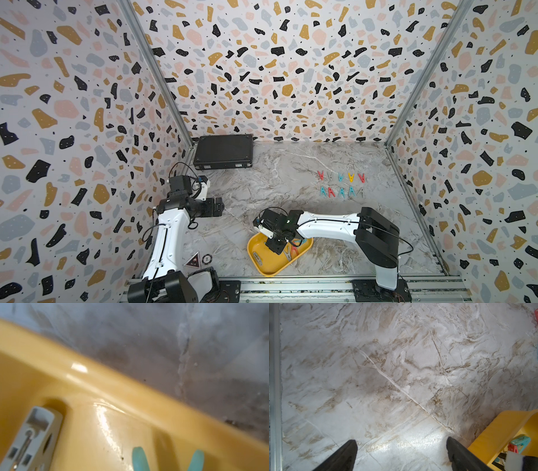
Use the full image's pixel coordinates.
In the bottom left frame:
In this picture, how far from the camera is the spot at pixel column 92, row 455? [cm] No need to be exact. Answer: Somewhere near 11 centimeters.
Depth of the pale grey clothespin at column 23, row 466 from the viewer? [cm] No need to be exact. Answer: Roughly 10 centimeters.
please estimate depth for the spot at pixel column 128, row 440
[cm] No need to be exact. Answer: It's about 10 centimeters away.
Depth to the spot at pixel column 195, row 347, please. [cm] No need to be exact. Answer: The spot at pixel column 195, row 347 sits about 10 centimeters away.
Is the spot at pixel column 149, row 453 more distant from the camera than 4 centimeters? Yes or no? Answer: Yes.
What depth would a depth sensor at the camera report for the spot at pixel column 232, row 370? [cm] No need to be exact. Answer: Somewhere near 9 centimeters.
